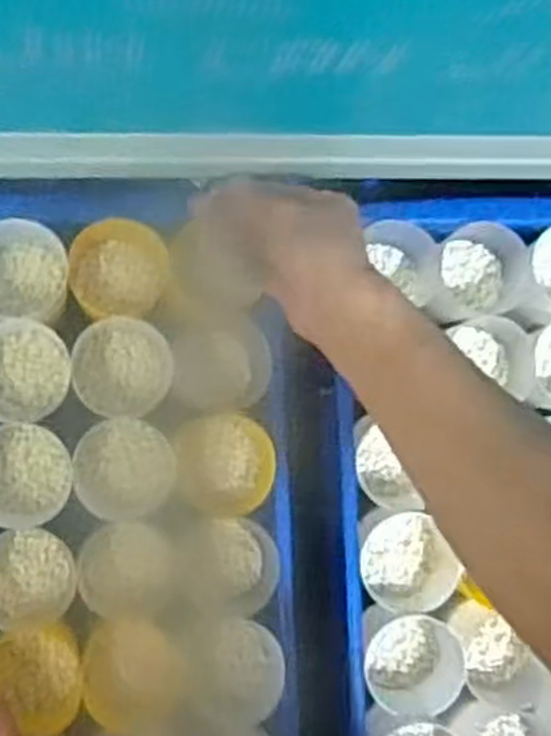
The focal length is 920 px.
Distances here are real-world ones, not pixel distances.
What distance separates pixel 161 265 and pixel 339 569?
224 mm

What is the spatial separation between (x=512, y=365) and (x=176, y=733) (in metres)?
0.33

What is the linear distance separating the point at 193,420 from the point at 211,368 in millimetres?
36

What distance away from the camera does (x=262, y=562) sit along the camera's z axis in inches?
23.40

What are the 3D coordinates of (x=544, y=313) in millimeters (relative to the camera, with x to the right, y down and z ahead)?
(178, -36, 644)

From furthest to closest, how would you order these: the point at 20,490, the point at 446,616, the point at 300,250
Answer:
the point at 446,616, the point at 20,490, the point at 300,250

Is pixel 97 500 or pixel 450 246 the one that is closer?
pixel 97 500

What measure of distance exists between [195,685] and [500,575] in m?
0.26

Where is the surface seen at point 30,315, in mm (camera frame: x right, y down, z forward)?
(-159, -34, 579)

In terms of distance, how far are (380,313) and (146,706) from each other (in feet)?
0.97

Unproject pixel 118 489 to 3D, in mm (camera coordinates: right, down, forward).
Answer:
(-103, 79, 591)

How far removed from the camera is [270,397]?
58.4 cm

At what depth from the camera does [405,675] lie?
63.0 centimetres

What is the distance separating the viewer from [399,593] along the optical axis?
0.62 m

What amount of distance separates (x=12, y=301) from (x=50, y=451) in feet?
0.33

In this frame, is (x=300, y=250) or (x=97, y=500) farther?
(x=97, y=500)

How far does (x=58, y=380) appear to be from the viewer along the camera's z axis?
58.1cm

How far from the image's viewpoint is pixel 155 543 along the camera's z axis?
0.59m

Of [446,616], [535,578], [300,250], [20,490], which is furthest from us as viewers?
[446,616]

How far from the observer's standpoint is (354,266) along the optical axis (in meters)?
0.49

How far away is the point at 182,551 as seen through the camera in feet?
1.96

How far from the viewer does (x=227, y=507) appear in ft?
1.96

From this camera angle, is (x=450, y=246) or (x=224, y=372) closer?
(x=224, y=372)
